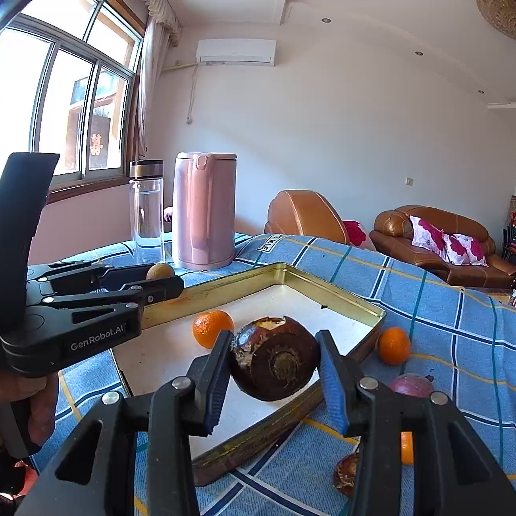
estimated width of the brown chestnut at (275,355): 40 millimetres.
depth reading for the brown chestnut at (275,355): 99 millimetres.
